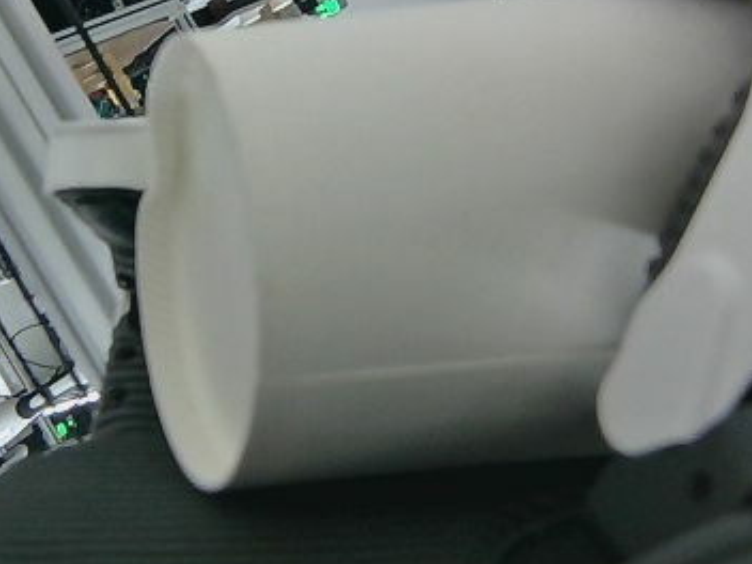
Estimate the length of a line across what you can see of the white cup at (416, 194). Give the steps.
Real size ≈ 5.3 cm
Endpoints: (395, 13), (448, 463)
Size in the image = sqrt((448 - 395)^2 + (463 - 13)^2) = 453 px
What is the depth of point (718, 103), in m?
0.11
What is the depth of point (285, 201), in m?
0.10
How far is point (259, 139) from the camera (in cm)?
10.7
